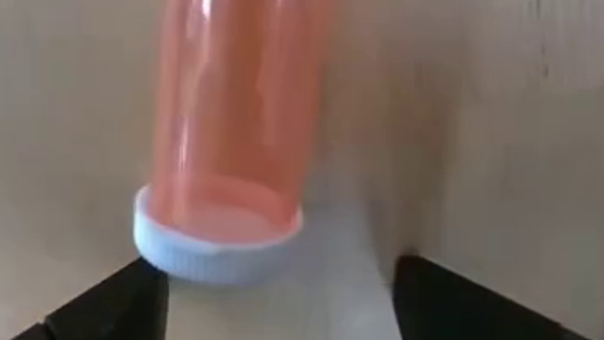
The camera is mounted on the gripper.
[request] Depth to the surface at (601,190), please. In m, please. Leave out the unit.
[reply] 0.102
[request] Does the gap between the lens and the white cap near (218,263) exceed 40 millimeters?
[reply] yes
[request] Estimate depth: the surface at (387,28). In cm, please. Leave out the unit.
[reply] 9.0
